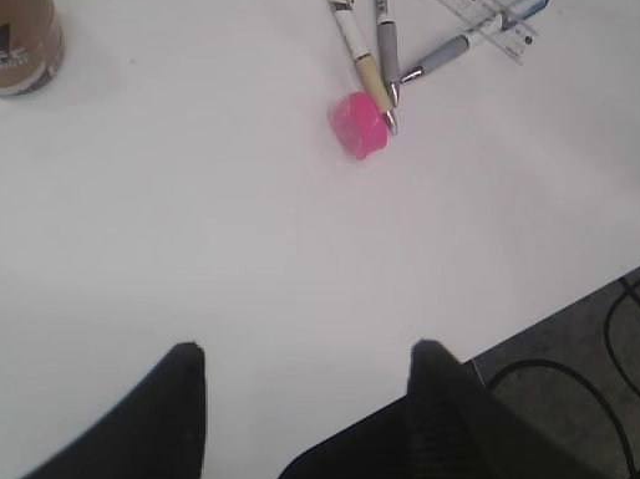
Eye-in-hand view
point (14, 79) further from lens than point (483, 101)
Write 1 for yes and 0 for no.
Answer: 0
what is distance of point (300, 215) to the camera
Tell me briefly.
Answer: Depth: 38.3 cm.
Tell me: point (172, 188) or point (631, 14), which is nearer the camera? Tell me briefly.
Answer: Point (172, 188) is in front.
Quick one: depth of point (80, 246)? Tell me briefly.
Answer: That's 34.5 cm.
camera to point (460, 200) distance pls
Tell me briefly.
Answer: 41.5 cm.
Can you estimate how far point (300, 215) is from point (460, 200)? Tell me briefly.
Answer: Roughly 11.1 cm in a straight line.
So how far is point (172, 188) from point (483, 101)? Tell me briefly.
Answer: Approximately 22.0 cm.
